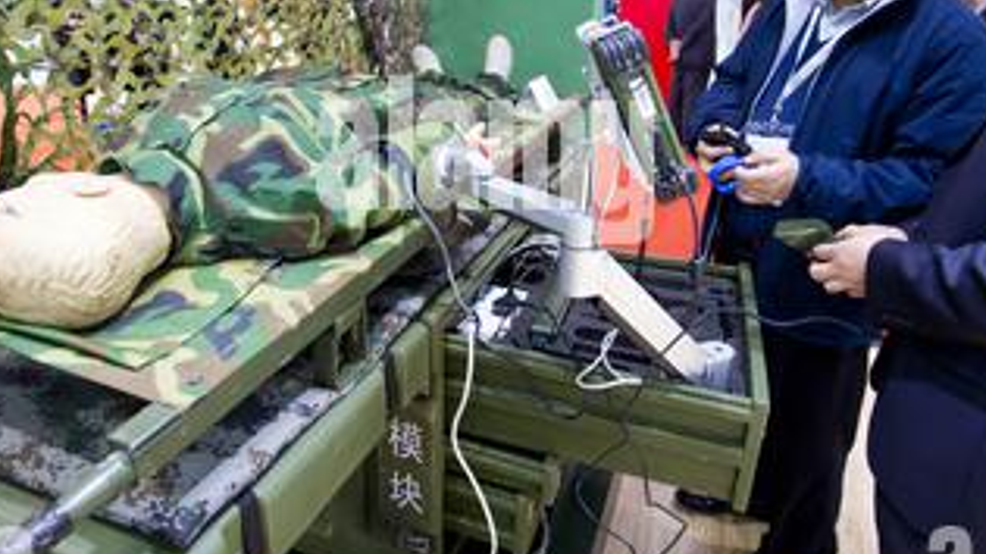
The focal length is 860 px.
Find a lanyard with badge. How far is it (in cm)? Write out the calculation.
Location: (790, 89)
Edges: (759, 151), (821, 10)
Size in pixels = √((821 - 759)² + (151 - 10)²) = 154 px
Actual size ≈ 32.7 cm
Depth = focal length · actual size / size in pixels = 860 · 32.7 / 154 = 182.6 cm
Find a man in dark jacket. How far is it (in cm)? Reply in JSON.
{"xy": [837, 161], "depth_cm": 164.1}
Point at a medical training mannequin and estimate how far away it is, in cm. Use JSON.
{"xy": [220, 186], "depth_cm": 147.3}
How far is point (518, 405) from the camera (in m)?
1.597
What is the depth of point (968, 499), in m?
1.255
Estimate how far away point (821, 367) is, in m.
1.859
